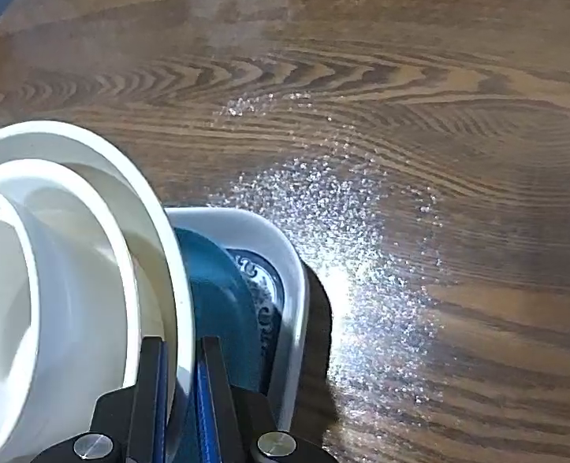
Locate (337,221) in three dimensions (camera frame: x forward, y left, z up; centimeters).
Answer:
(21.9, -2.4, 0.4)

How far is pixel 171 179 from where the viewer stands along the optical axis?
0.253 m

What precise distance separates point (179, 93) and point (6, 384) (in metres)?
0.197

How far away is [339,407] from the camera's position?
0.185 m

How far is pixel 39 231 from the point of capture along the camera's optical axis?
0.361 ft

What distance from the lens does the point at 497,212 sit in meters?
0.200

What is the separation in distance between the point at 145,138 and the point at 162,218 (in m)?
0.173

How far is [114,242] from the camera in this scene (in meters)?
0.111

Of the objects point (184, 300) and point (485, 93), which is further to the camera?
point (485, 93)

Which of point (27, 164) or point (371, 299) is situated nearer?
point (27, 164)

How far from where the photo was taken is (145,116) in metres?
0.279

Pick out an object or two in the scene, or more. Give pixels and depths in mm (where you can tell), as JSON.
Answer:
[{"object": "blue patterned inner wall", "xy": [267, 298]}, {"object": "blue dish", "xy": [217, 309], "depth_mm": 164}]

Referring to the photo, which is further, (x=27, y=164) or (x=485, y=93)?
(x=485, y=93)

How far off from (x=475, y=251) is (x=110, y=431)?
16.4 centimetres

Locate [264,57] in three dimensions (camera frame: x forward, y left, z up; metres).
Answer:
(0.273, 0.009, 0.102)

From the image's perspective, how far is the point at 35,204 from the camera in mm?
130

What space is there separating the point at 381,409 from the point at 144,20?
0.299 meters

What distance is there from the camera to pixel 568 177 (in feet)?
0.645
